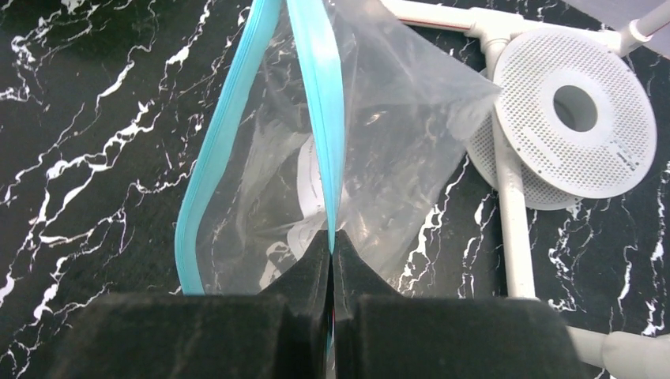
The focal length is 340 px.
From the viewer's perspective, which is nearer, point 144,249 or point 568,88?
point 144,249

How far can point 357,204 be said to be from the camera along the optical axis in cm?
35.6

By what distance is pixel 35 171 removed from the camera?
1.021 ft

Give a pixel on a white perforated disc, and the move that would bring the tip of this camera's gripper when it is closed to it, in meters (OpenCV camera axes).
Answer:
(608, 158), offset (0.288, -0.055, 0.206)

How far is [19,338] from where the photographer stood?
0.918ft

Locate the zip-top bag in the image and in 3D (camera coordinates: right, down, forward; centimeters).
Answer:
[395,150], at (6.7, -4.8, 38.3)

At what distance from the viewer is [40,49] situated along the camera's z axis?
0.338 metres

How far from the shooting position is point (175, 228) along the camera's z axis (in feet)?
1.059

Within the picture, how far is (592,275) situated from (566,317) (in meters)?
0.062

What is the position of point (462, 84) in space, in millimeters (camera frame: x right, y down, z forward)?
(154, -131, 414)

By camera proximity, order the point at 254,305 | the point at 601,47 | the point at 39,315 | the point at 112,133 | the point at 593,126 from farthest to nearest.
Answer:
the point at 601,47 → the point at 593,126 → the point at 112,133 → the point at 39,315 → the point at 254,305

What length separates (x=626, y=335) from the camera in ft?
0.797

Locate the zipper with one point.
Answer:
(320,118)

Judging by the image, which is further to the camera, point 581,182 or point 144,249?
point 581,182

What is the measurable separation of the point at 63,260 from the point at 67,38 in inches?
8.84

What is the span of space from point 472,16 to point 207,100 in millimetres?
330

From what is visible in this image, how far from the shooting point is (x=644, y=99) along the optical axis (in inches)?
15.11

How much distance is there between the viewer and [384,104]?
394mm

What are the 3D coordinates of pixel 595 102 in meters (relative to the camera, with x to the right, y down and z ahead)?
(0.285, -0.100, 0.371)

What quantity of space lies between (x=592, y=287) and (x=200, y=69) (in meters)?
0.504
